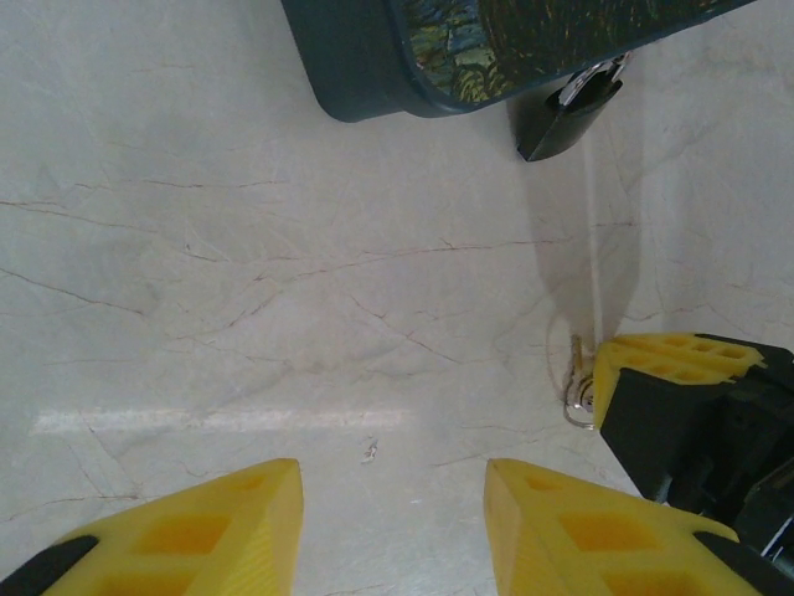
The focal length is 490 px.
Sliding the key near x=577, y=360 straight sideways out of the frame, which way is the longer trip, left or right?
Left

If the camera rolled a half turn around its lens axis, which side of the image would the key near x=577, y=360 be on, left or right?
Left

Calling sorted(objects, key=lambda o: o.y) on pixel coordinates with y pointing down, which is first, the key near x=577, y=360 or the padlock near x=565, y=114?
The padlock

